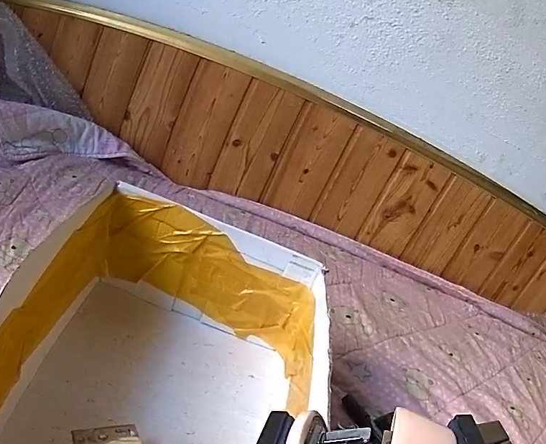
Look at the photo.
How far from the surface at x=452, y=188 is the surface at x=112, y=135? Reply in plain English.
About 587 mm, straight-line.

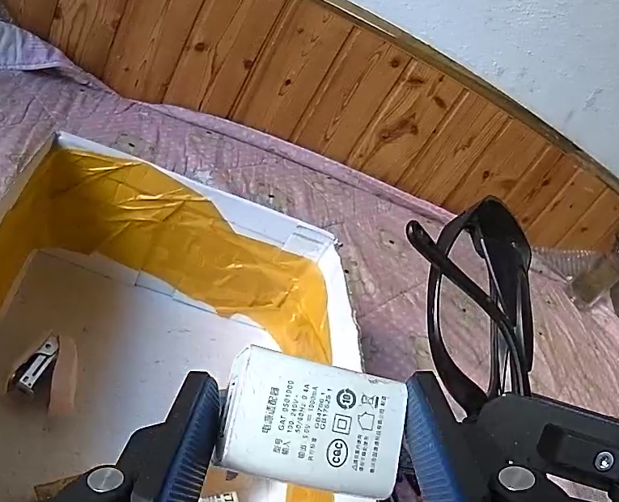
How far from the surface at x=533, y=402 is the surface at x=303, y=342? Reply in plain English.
About 258 mm, straight-line.

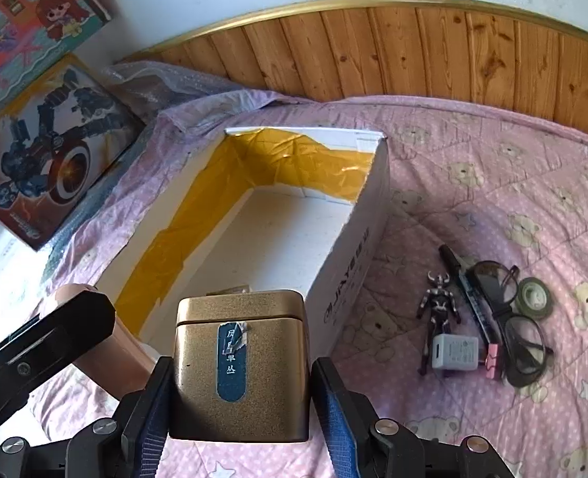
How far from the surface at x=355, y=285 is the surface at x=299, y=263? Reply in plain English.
About 102 mm, straight-line.

